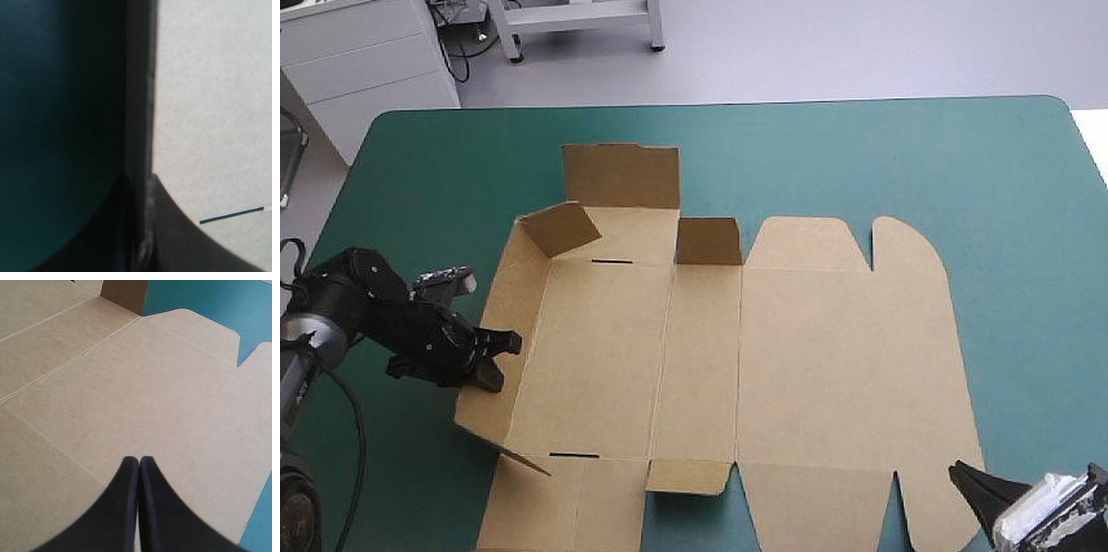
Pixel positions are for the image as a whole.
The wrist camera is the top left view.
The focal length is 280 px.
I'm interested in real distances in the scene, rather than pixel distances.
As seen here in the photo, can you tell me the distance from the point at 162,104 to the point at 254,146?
7.8 cm

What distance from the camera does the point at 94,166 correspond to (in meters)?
0.16

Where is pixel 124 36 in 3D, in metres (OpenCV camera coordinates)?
(-0.006, -0.050, 0.138)

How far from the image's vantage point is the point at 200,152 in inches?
7.11

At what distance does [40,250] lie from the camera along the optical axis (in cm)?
16.9

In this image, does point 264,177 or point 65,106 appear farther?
point 264,177

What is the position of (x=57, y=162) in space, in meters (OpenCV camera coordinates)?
(-0.042, 0.014, 0.151)

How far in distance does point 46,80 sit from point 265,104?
136mm

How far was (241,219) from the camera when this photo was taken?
0.719ft

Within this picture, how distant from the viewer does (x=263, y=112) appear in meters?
0.18

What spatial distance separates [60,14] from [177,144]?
0.319ft

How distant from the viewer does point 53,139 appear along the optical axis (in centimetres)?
14.6

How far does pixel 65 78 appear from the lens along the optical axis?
0.446 ft

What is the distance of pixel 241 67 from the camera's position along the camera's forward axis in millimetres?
166
